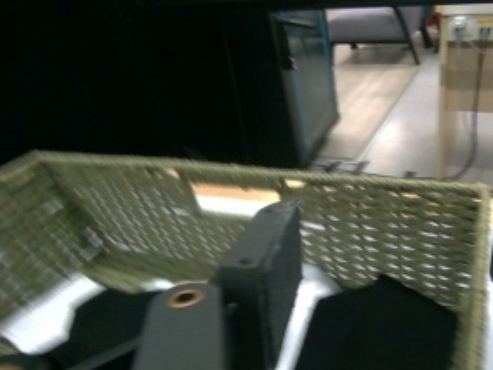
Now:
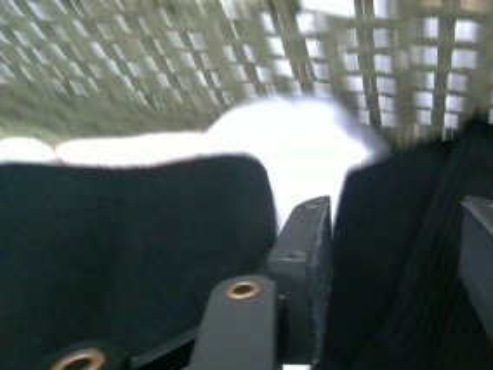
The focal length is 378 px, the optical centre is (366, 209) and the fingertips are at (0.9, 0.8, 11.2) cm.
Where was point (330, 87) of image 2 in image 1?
[314, 259]
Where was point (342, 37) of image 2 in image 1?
[318, 238]
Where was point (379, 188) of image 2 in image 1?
[333, 307]
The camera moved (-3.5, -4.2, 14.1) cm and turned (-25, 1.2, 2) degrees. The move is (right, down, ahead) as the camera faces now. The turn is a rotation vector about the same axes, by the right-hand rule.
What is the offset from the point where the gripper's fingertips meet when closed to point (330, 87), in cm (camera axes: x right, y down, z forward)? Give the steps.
Match in image 1: (314, 259)
Lens distortion: small
Without the rotation = (314, 259) rotated by (25, -1.2, -2) degrees = (302, 92)
Shift in x = 302 − 330 = -28 px
Pixels from centre = 302 − 366 = -64 px
Depth = (focal length × move right − pixels from centre × move ahead) ÷ shift = (378 × (-3.5) − (-64) × 14.1) ÷ (-28) = (-1323 − (-902.4)) ÷ (-28) = -420.6 ÷ (-28) = 15.0 cm
Right of the camera = (x − centre x) × depth ÷ focal length = (330 − 366) × 15.0 ÷ 378 = -1.4 cm
Down from the camera = (y − centre y) × depth ÷ focal length = (87 − 209) × 15.0 ÷ 378 = -4.8 cm
From the fingertips = (right, down, depth) − fingertips = (-1.4, -4.8, 15.0) − (0.9, 0.8, 11.2) = (-2.3, -5.6, 3.8) cm
Would the fingertips close on that exact spot? no
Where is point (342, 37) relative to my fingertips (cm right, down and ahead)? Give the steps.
Match in image 1: (318, 238)
Lens distortion: small
Without the rotation = (318, 238) rotated by (25, -1.2, -2) degrees = (305, 69)
Shift in x = 305 − 342 = -37 px
Pixels from centre = 305 − 366 = -61 px
Depth = (focal length × move right − pixels from centre × move ahead) ÷ shift = (378 × (-3.5) − (-61) × 14.1) ÷ (-37) = (-1323 − (-860.1)) ÷ (-37) = -462.9 ÷ (-37) = 12.5 cm
Right of the camera = (x − centre x) × depth ÷ focal length = (342 − 366) × 12.5 ÷ 378 = -0.8 cm
Down from the camera = (y − centre y) × depth ÷ focal length = (37 − 209) × 12.5 ÷ 378 = -5.7 cm
From the fingertips = (right, down, depth) − fingertips = (-0.8, -5.7, 12.5) − (0.9, 0.8, 11.2) = (-1.7, -6.5, 1.3) cm
Would the fingertips close on that exact spot? no
